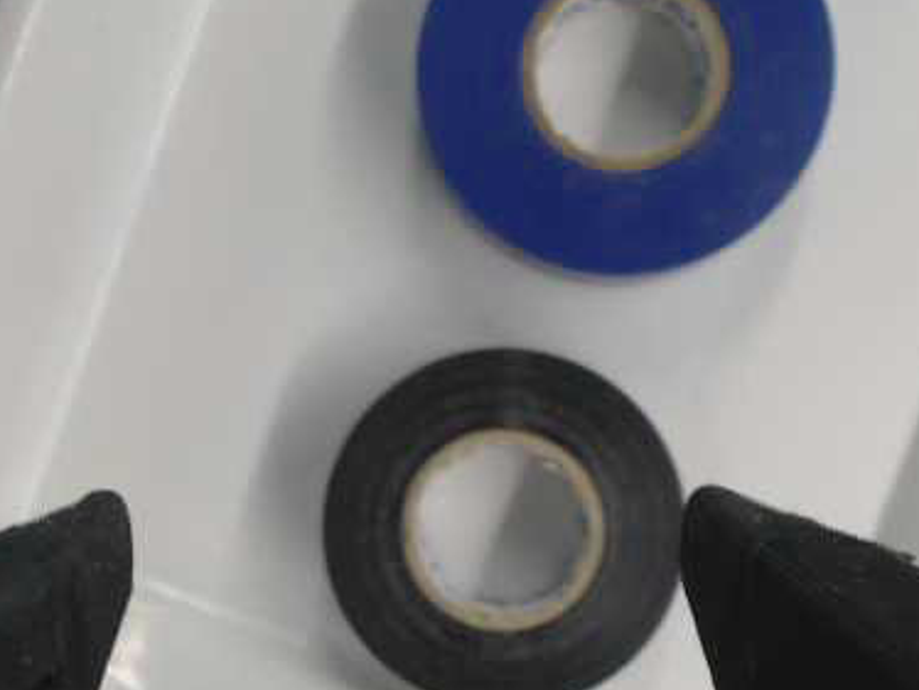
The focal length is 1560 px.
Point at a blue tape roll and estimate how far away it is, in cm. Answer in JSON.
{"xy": [583, 214], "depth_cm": 28.3}
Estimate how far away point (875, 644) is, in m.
0.114
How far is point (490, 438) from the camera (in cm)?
28.7
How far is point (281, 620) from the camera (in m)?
0.308
